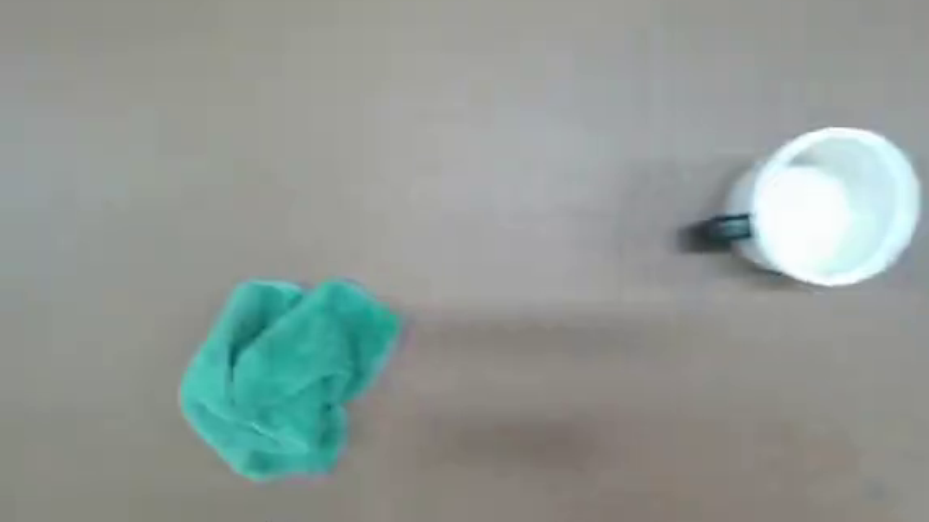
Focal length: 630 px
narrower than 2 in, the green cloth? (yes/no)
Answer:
No
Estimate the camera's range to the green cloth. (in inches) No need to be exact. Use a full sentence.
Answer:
In camera coordinates, the green cloth has a depth of 18 in.
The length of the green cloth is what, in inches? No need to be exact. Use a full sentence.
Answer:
End to end, the green cloth spans about 6 in.
